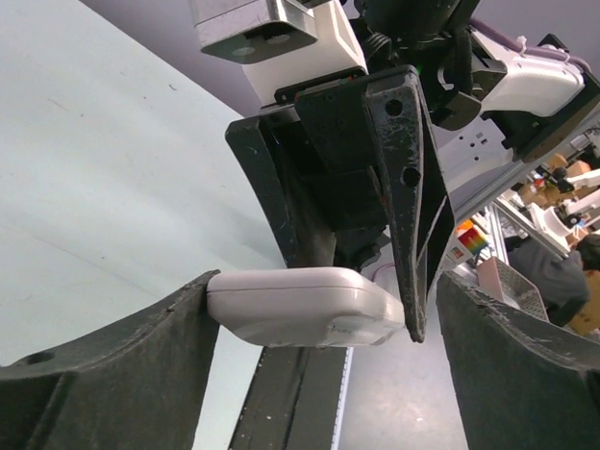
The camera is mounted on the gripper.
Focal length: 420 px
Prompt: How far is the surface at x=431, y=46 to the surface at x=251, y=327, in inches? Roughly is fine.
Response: 9 in

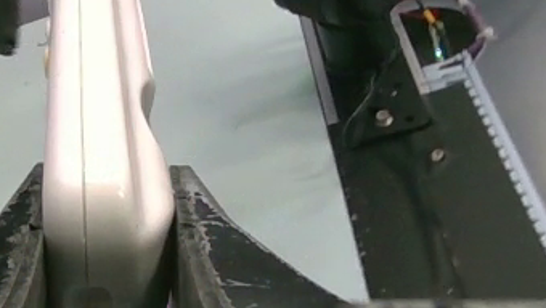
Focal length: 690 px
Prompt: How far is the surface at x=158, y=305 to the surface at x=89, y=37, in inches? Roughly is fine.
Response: 2 in

